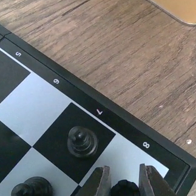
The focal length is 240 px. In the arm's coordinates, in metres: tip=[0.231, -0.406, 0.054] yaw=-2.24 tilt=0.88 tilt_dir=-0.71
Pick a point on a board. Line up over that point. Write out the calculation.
Board: at (107, 117)
Going straight down, the gripper lands at: (125, 180)
Error right in the image ≈ -0.009 m
Error up in the image ≈ 0.035 m
Image right, in the arm's axes = (cos(yaw), sin(yaw)) = (cos(-2.24), sin(-2.24)) = (-0.620, -0.784)
Image up, in the arm's axes = (-sin(yaw), cos(yaw)) = (0.784, -0.620)
Move = error right · image right + error up · image up = -0.009 · (-0.620, -0.784) + 0.035 · (0.784, -0.620) = (0.033, -0.015) m
Target = tip + move = (0.231, -0.406) + (0.033, -0.015) = (0.264, -0.421) m
Length of the move = √(0.033² + (-0.015)²) = 0.036 m
Lined up already (within 0.02 m)? 0.036 ≥ 0.02, so no
